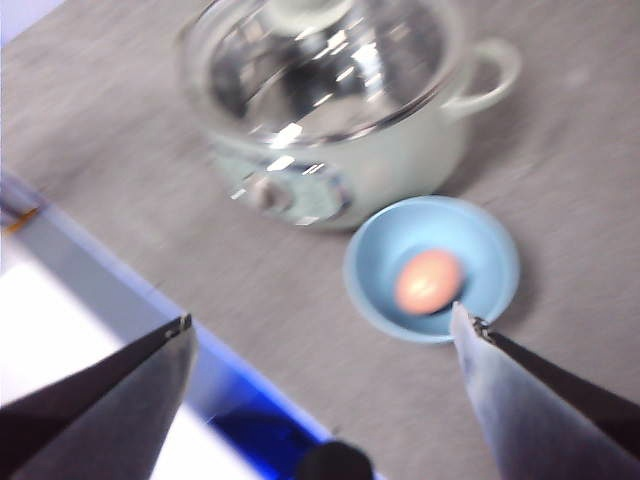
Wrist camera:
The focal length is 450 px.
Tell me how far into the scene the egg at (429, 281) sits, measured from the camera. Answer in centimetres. 35.0
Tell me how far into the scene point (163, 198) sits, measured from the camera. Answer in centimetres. 49.2
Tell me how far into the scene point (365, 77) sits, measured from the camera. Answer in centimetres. 46.0
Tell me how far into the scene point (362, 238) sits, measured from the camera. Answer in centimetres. 36.1
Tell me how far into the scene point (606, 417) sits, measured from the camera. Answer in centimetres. 7.9
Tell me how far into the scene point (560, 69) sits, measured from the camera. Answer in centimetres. 47.3
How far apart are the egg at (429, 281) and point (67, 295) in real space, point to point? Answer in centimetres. 35.2
